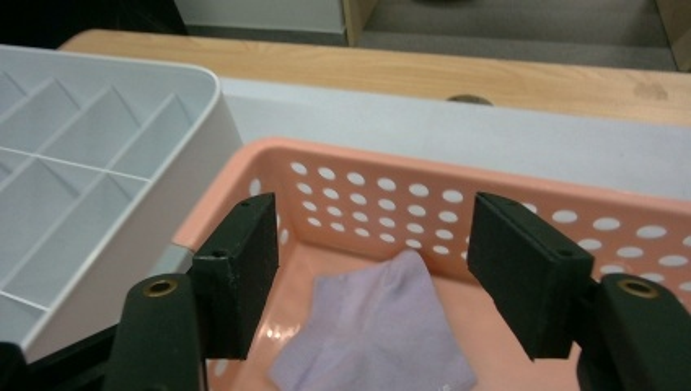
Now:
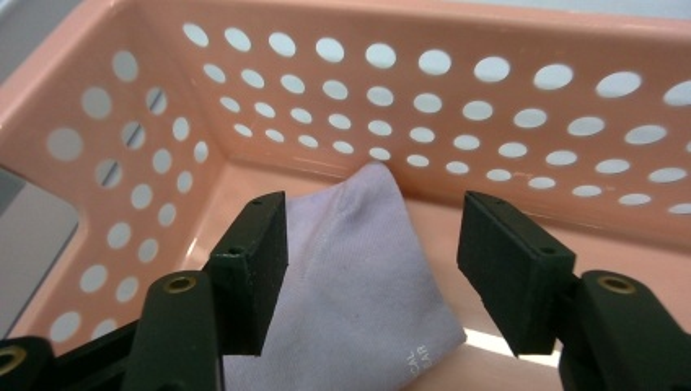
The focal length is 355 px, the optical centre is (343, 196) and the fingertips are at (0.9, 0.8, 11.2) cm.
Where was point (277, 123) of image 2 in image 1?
[341, 219]
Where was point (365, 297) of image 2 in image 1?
[406, 348]
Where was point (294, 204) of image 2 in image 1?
[349, 276]
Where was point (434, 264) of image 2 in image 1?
[454, 325]
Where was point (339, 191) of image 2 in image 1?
[385, 270]
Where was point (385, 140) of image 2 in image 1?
[418, 235]
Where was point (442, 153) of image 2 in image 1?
[458, 246]
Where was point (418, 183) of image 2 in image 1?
[441, 265]
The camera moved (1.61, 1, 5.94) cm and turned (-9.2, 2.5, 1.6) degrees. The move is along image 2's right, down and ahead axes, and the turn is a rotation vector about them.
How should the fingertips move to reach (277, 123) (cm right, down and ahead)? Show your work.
Match in image 1: (341, 219)
Lens distortion: small
Without the rotation = (341, 219) rotated by (9.2, -2.5, -1.6) degrees = (325, 162)
Disparity in x = 325 - 277 = 48 px
Pixels from centre = 325 - 343 = -18 px
Depth = (focal length · move right - pixels from centre · move ahead) / disparity = (355 · 1.61 - (-18) · 5.94) / 48 = (571.55 - (-106.92)) / 48 = 678.47 / 48 = 14.1 cm
Right of the camera = (x - centre x) · depth / focal length = (277 - 343) · 14.1 / 355 = -2.6 cm
Down from the camera = (y - centre y) · depth / focal length = (123 - 196) · 14.1 / 355 = -2.9 cm
Offset = (right, down, depth) - fingertips = (-2.6, -2.9, 14.1) - (0.9, 0.8, 11.2) = (-3.5, -3.7, 2.9) cm
Between the fingers? no
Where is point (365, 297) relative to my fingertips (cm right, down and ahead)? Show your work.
Match in image 1: (406, 348)
Lens distortion: small
Without the rotation = (406, 348) rotated by (9.2, -2.5, -1.6) degrees = (390, 282)
Disparity in x = 390 - 365 = 25 px
Pixels from centre = 390 - 343 = 47 px
Depth = (focal length · move right - pixels from centre · move ahead) / disparity = (355 · 1.61 - 47 · 5.94) / 25 = (571.55 - 279.18) / 25 = 292.37 / 25 = 11.7 cm
Right of the camera = (x - centre x) · depth / focal length = (365 - 343) · 11.7 / 355 = 0.7 cm
Down from the camera = (y - centre y) · depth / focal length = (297 - 196) · 11.7 / 355 = 3.3 cm
Offset = (right, down, depth) - fingertips = (0.7, 3.3, 11.7) - (0.9, 0.8, 11.2) = (-0.2, 2.5, 0.5) cm
Between the fingers? no
